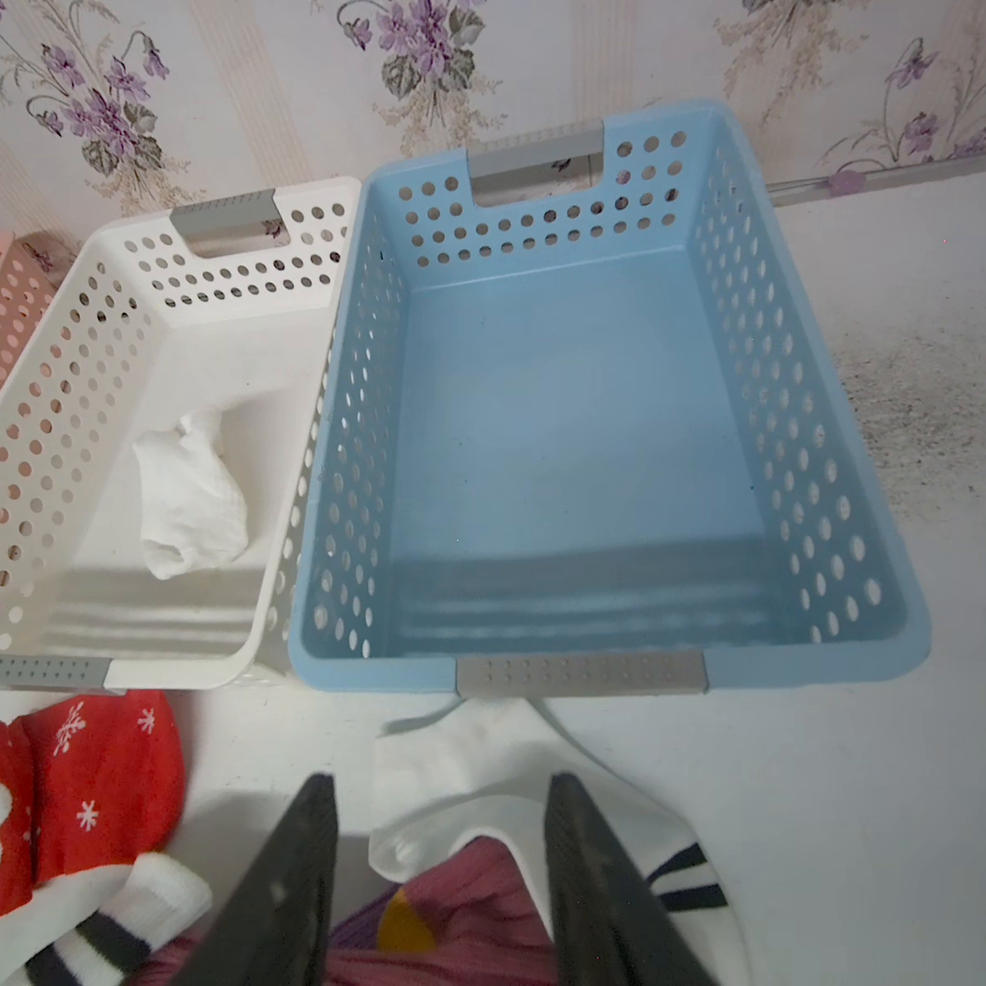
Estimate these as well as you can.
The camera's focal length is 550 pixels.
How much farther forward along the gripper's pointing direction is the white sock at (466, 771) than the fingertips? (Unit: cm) 10.7 centimetres.
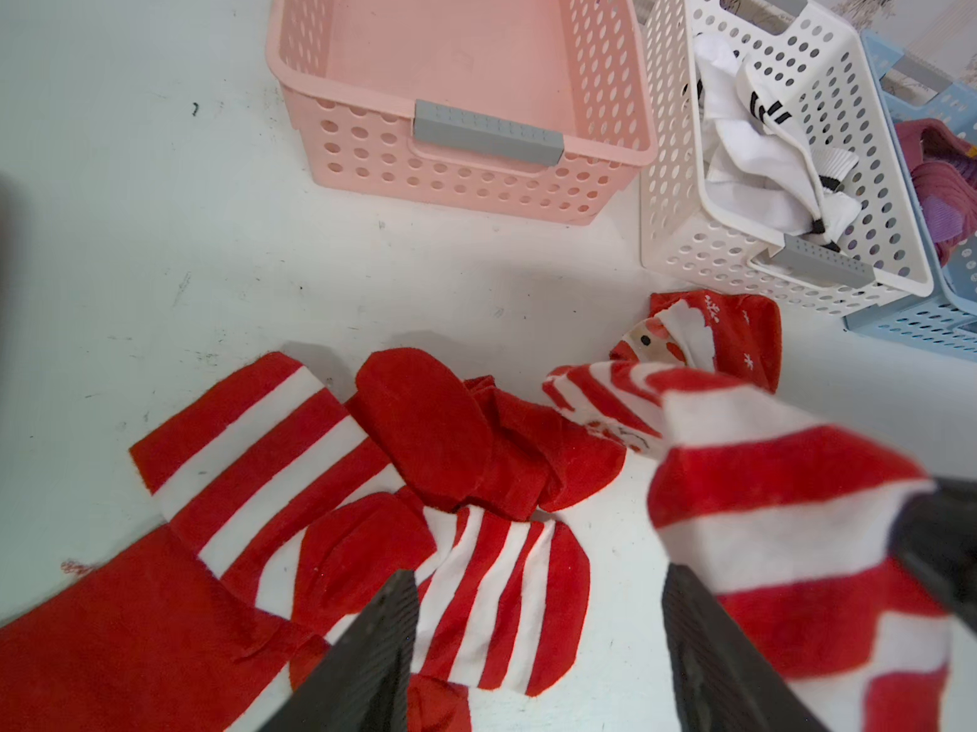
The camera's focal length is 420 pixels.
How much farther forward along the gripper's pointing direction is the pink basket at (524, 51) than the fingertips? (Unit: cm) 37.6 centimetres.
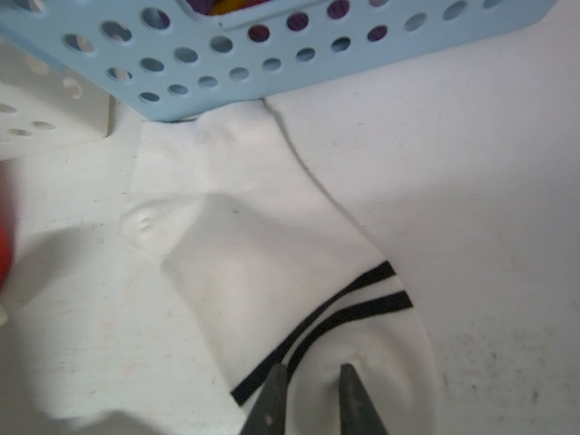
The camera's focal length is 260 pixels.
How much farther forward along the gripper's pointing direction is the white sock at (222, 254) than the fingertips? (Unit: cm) 4.2 centimetres.
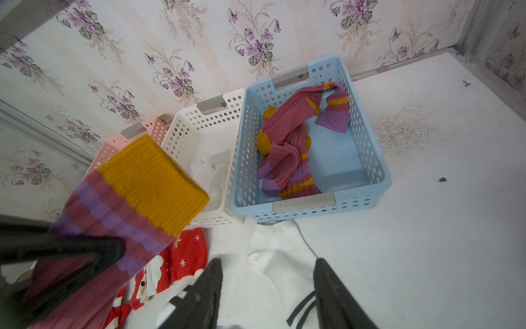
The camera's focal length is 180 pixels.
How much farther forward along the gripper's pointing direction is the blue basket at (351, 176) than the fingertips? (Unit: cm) 21.0 centimetres.
